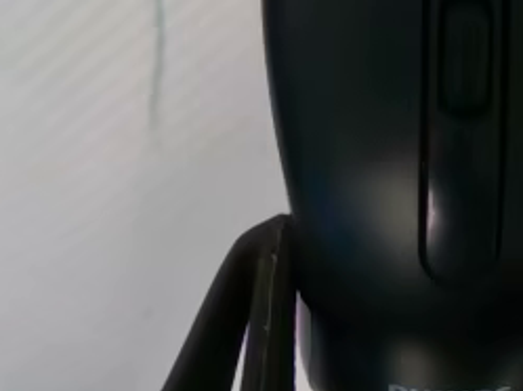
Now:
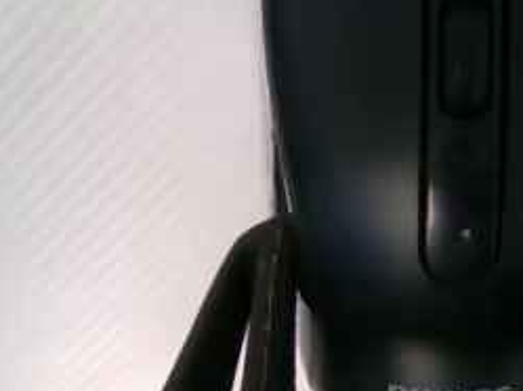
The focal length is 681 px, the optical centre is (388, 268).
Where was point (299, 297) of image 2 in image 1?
on the gripper
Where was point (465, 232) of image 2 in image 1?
moved
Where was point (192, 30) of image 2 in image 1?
out of view
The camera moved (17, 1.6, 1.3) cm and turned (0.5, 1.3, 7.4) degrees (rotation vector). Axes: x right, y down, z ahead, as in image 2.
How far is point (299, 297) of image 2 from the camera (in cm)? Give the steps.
Same point in image 1: it moves with the camera, so can't triangulate
Depth ~ 11.8 cm
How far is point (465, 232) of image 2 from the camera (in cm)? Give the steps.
Same point in image 1: it moved, so can't triangulate
Depth ~ 10.0 cm
